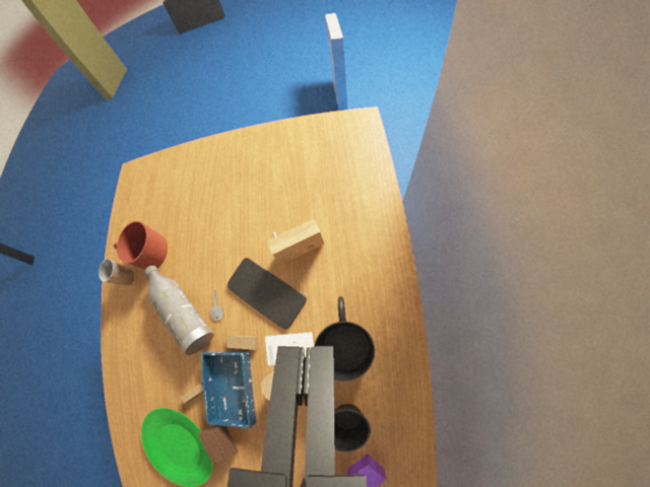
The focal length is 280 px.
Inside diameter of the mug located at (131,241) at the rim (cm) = 9
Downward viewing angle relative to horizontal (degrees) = 72
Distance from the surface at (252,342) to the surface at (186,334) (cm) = 12
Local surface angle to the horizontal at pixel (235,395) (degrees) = 0
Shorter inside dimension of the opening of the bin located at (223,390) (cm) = 8
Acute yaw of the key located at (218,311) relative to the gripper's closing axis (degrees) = 79
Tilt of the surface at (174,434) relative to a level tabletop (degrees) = 0
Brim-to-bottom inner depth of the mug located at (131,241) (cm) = 8
